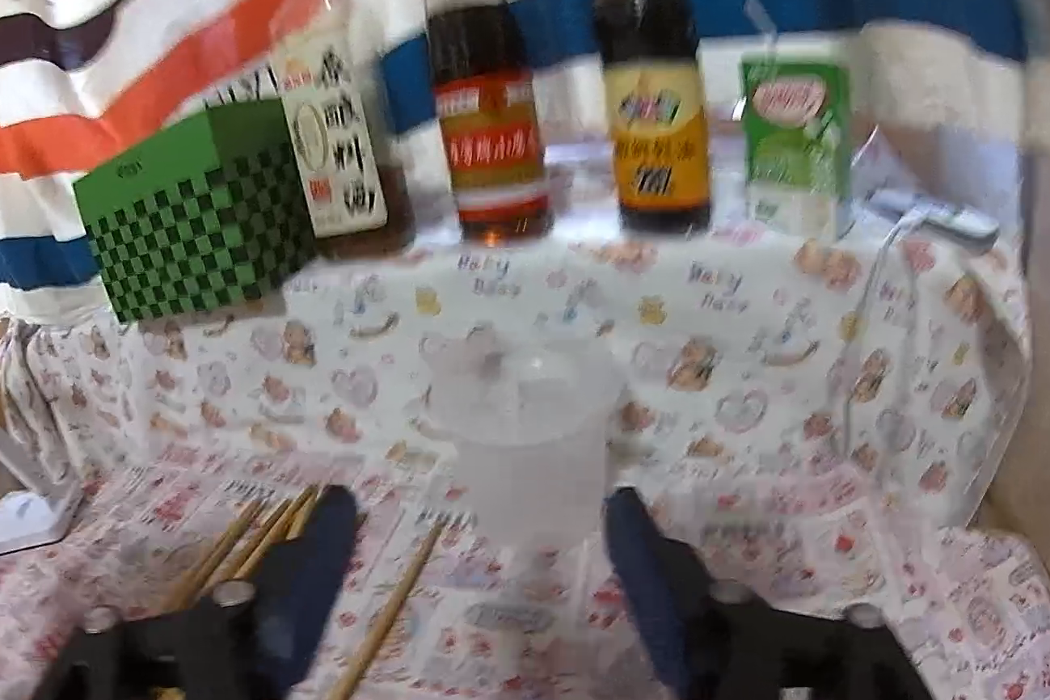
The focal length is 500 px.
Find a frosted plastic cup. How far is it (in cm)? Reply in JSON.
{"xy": [527, 413], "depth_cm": 21.8}
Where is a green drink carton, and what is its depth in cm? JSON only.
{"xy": [797, 103], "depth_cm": 21.2}
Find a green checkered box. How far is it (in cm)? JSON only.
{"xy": [200, 216], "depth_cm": 27.4}
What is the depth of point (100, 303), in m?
0.410
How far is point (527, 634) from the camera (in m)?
0.218
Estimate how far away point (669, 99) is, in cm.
22.4
